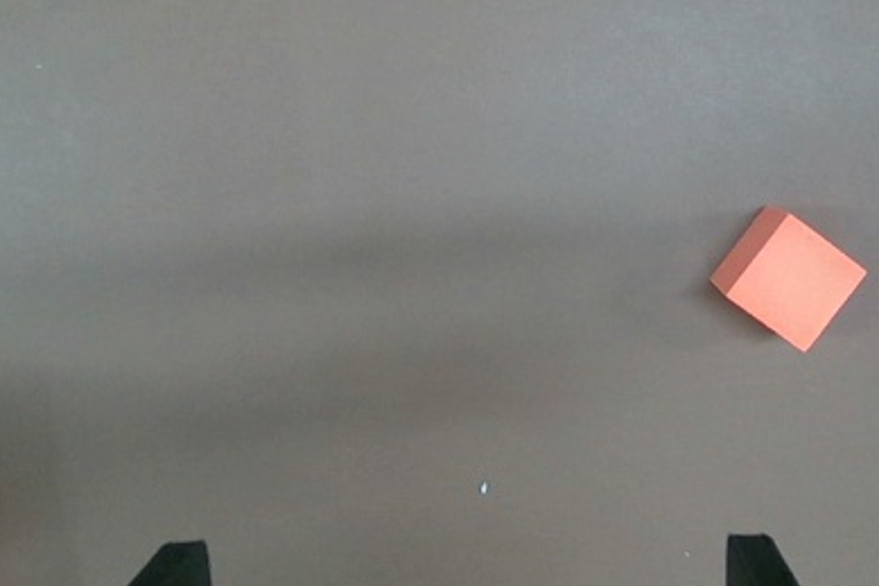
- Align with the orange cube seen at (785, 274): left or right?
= right
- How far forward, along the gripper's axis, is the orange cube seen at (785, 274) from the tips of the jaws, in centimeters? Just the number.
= 35.0
